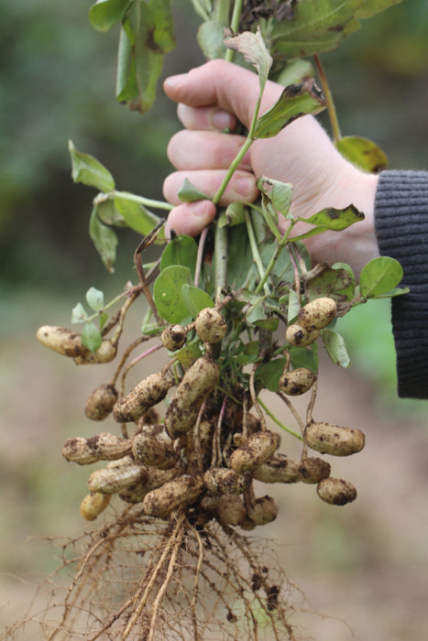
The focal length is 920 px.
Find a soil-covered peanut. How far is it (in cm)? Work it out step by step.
Position in the image: (191, 396)
Edge pixels: (170, 436), (210, 359)
Size in the image = sqrt((210 - 170)**2 + (436 - 359)**2) = 87 px
Actual size ~ 4.2 cm
Depth = focal length * actual size / size in the image = 920 * 4.2 / 87 = 44.4 cm
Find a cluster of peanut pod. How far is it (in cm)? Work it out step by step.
Position in the image: (206, 435)
Edge pixels: (63, 451), (357, 429)
Size in the image = sqrt((357 - 63)**2 + (451 - 429)**2) = 295 px
Actual size ~ 15.4 cm
Depth = focal length * actual size / size in the image = 920 * 15.4 / 295 = 48.0 cm
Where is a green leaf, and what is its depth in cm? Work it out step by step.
Position in the image: (290, 108)
Edge pixels: (254, 134), (318, 88)
Size in the image = sqrt((318 - 254)**2 + (134 - 88)**2) = 79 px
Actual size ~ 3.9 cm
Depth = focal length * actual size / size in the image = 920 * 3.9 / 79 = 45.4 cm
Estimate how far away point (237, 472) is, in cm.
45.0
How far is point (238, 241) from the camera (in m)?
0.54
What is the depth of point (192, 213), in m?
0.52
